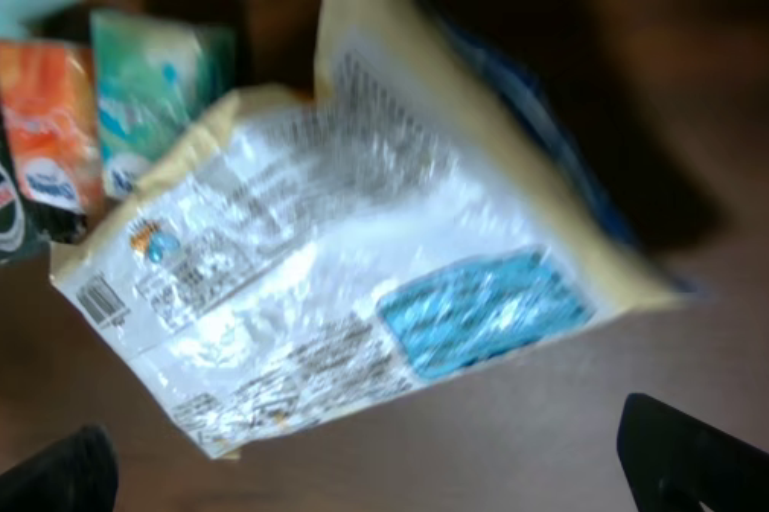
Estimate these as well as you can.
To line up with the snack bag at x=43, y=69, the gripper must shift left.
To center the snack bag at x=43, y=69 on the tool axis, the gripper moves 13.1 centimeters to the left and 6.3 centimeters up.
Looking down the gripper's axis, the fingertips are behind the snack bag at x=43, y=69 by 15.1 centimeters.
